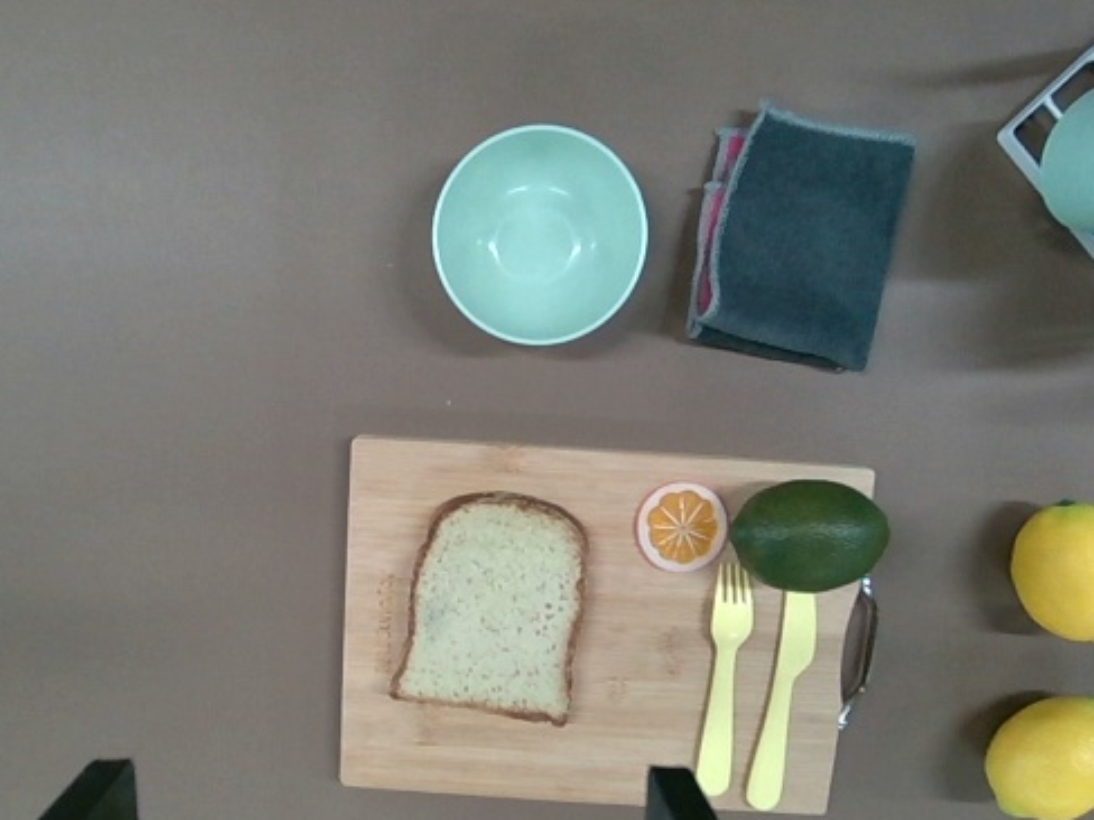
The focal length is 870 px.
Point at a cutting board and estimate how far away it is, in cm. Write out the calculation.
Location: (642, 657)
Edges: (592, 800), (613, 453)
Size in the image = √((613 - 592)² + (800 - 453)²) = 348 px
Physical size ≈ 23.6 cm
Distance from the camera = focal length · physical size / size in the image = 870 · 23.6 / 348 = 59.0 cm
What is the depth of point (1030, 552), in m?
0.53
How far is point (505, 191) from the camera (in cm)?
51.1
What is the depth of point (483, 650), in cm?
56.6
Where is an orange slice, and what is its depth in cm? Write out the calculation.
Location: (682, 525)
Edges: (682, 482), (682, 570)
Size in the image = 570 - 482 = 88 px
Physical size ≈ 5.6 cm
Distance from the camera = focal length · physical size / size in the image = 870 · 5.6 / 88 = 55.4 cm
